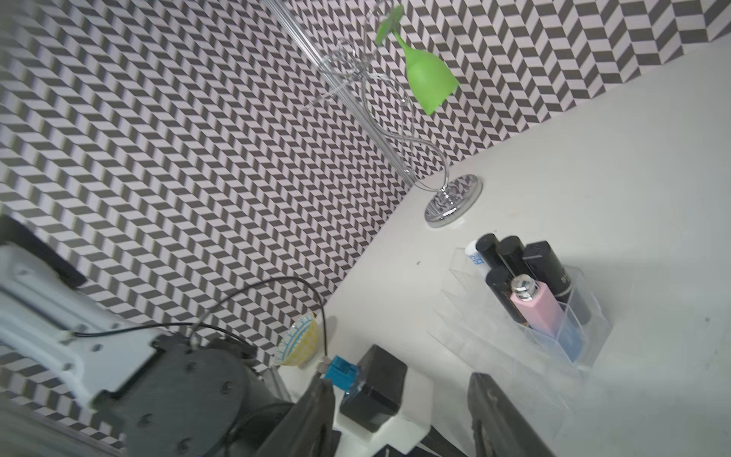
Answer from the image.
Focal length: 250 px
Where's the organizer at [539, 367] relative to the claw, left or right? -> right
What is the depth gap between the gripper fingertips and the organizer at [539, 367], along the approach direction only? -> about 95 mm
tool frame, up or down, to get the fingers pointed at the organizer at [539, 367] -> down
